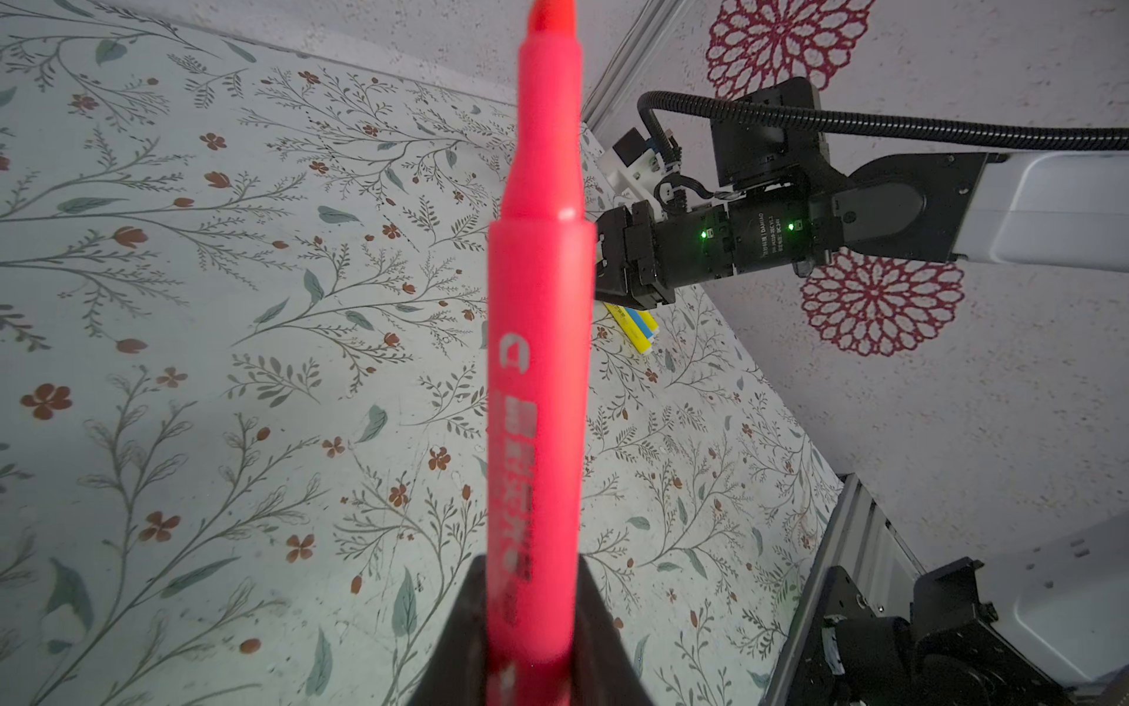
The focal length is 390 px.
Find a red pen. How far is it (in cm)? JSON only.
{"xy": [543, 236], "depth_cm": 5.0}
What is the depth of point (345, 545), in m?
0.227
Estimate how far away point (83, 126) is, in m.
0.265
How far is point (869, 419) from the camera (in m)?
0.578
